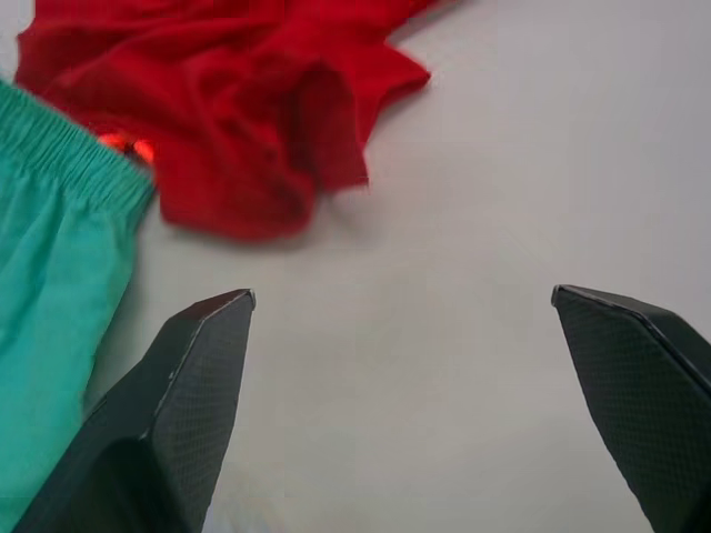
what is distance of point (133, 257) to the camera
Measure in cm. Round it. I'd estimate 21 cm.
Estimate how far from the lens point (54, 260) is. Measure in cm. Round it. 19 cm, roughly.
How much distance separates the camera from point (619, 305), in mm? Approximately 78 mm.
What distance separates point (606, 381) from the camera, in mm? It's roughly 80 mm from the lens.
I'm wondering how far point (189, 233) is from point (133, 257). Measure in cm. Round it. Roughly 3 cm.
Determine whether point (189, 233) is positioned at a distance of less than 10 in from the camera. Yes
